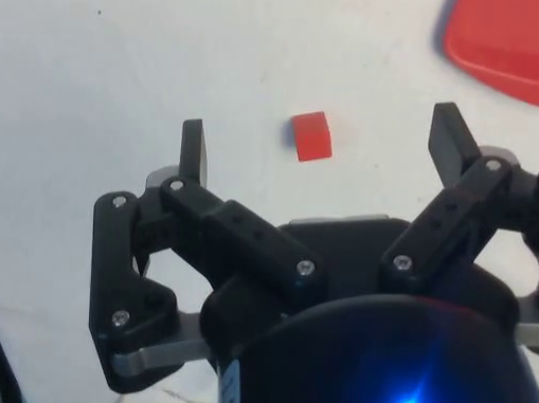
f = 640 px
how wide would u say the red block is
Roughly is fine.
About 3 cm across.
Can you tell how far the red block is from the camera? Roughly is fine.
Maybe 55 cm.
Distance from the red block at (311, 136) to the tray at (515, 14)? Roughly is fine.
They're about 18 cm apart.
